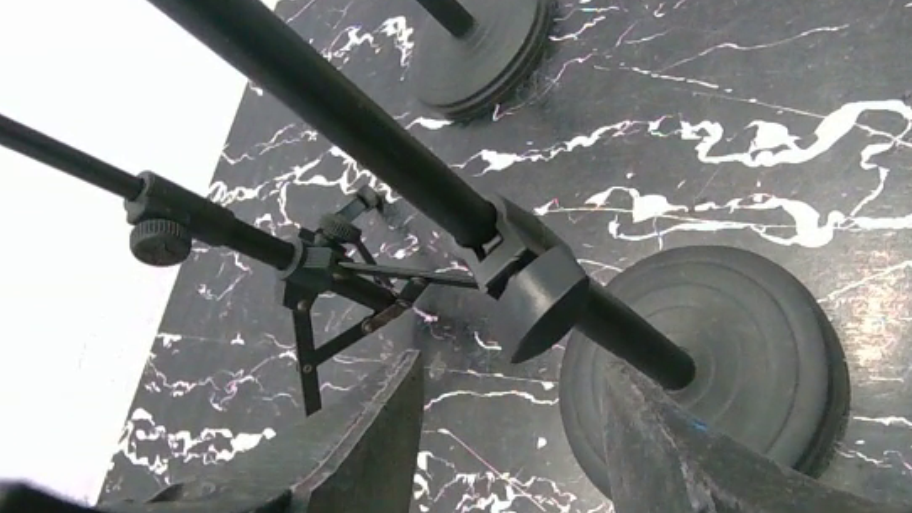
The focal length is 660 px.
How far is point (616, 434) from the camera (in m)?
0.132
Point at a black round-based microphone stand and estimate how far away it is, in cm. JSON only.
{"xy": [712, 322], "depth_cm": 26.7}
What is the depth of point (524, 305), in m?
0.146
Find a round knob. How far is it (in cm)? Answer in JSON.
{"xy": [159, 243], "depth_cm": 25.7}
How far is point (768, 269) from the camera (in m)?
0.264
